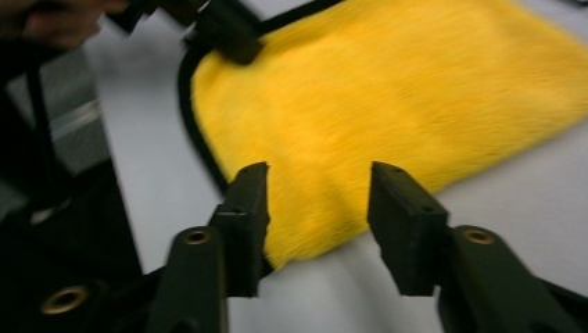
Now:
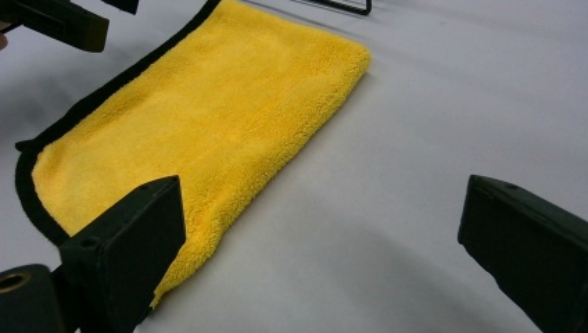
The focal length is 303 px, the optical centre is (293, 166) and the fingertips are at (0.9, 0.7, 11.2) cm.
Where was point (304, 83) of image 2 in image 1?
[516, 94]
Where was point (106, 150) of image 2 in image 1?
[266, 81]
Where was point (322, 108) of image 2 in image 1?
[529, 136]
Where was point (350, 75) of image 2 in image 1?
[581, 107]
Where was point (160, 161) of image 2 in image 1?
[322, 118]
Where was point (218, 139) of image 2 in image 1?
[393, 119]
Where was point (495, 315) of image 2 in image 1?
out of view
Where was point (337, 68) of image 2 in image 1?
[567, 91]
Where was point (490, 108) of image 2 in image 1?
out of view
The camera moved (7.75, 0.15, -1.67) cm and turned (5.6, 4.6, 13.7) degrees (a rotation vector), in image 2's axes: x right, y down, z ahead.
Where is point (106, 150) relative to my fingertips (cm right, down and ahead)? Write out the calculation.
In image 1: (266, 81)
Lens distortion: small
Without the rotation = (266, 81) rotated by (-5.6, -4.6, -13.7) degrees = (226, 123)
Parallax in x = 226 − 106 = 120 px
Pixels from centre = 226 − 293 = -67 px
Depth = (focal length × move right − pixels from centre × move ahead) ÷ parallax = (303 × 7.75 − (-67) × (-1.67)) ÷ 120 = (2348.25 − 111.89) ÷ 120 = 2236.36 ÷ 120 = 18.6 cm
Right of the camera ≈ -11.6 cm
Down from the camera ≈ -1.0 cm
Offset = (right, down, depth) − fingertips = (-11.6, -1.0, 18.6) − (0.9, 0.7, 11.2) = (-12.5, -1.7, 7.4) cm
If I closed now, would that point be between the fingertips? no
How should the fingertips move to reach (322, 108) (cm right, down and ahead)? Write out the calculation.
In image 1: (529, 136)
Lens distortion: small
Without the rotation = (529, 136) rotated by (-5.6, -4.6, -13.7) degrees = (480, 118)
Parallax in x = 480 − 322 = 158 px
Pixels from centre = 480 − 293 = 187 px
Depth = (focal length × move right − pixels from centre × move ahead) ÷ parallax = (303 × 7.75 − 187 × (-1.67)) ÷ 158 = (2348.25 − (-312.29)) ÷ 158 = 2660.54 ÷ 158 = 16.8 cm
Right of the camera = (x − centre x) × depth ÷ focal length = (322 − 293) × 16.8 ÷ 303 = 1.6 cm
Down from the camera = (y − centre y) × depth ÷ focal length = (108 − 166) × 16.8 ÷ 303 = -3.2 cm
Offset = (right, down, depth) − fingertips = (1.6, -3.2, 16.8) − (0.9, 0.7, 11.2) = (0.7, -3.9, 5.6) cm
If I closed now, would that point be between the fingertips? no
